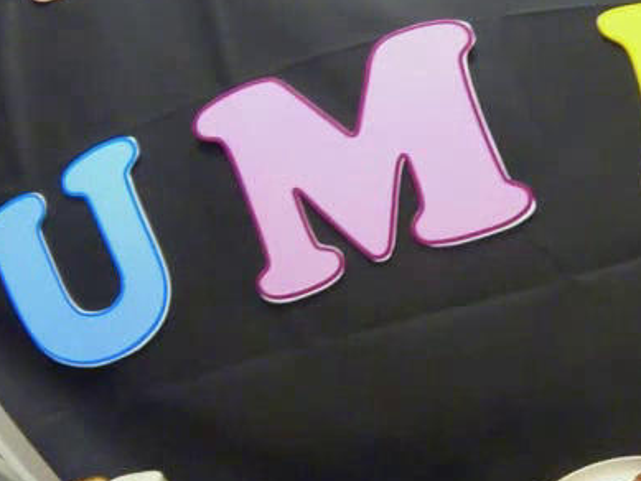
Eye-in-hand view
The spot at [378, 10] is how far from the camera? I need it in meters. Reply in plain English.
The estimated depth of the spot at [378, 10] from the camera is 0.626 m.

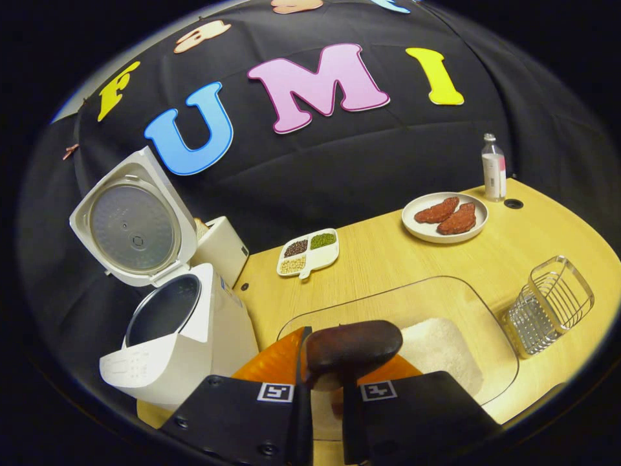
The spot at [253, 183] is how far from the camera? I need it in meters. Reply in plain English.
The estimated depth of the spot at [253, 183] from the camera is 0.613 m.

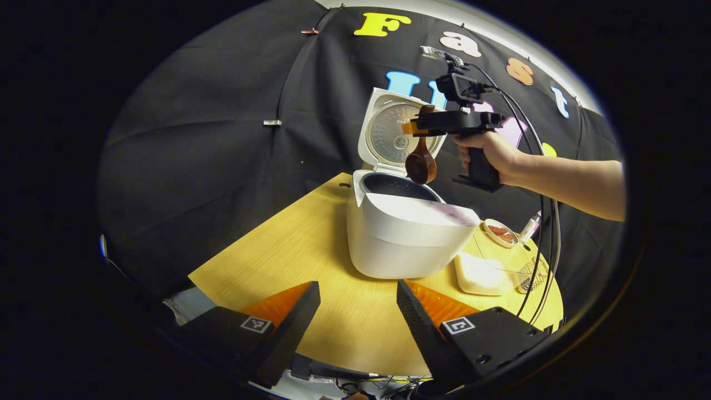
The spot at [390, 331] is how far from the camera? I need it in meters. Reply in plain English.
The estimated depth of the spot at [390, 331] from the camera is 0.219 m.

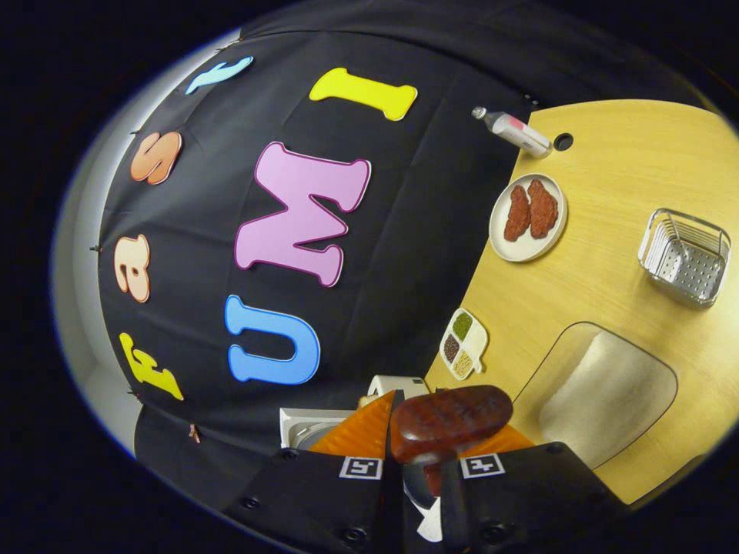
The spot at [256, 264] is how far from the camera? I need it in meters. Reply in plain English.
The estimated depth of the spot at [256, 264] from the camera is 0.627 m.

